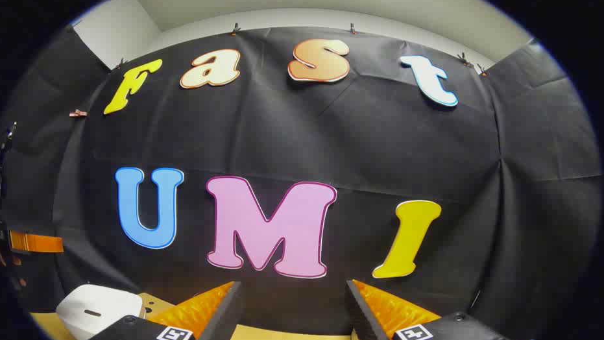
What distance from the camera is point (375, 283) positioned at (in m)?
0.563

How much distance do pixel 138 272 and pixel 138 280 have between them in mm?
58

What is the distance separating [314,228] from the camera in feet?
1.833

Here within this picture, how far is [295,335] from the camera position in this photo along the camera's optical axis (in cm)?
54.4

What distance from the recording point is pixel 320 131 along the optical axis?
61.0cm

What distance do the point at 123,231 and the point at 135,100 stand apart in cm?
59.6

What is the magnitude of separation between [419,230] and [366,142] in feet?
1.152

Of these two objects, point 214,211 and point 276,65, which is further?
point 276,65

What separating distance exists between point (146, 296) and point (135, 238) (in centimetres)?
38.2

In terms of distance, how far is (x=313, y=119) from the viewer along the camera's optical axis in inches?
24.47

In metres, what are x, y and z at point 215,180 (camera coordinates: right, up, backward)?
(-0.251, -0.029, -0.567)

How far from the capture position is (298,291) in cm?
56.4

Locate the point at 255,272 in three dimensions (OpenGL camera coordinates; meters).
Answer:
(-0.142, -0.358, -0.560)

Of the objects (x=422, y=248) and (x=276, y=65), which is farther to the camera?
(x=276, y=65)

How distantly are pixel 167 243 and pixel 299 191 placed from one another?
1.558ft

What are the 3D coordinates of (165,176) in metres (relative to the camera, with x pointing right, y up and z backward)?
(-0.420, -0.012, -0.544)

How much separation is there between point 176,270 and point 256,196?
0.436 metres

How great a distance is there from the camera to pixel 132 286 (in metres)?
0.538

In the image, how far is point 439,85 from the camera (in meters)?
0.633

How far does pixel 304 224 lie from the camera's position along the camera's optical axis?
22.00 inches

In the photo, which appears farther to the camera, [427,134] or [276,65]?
[276,65]
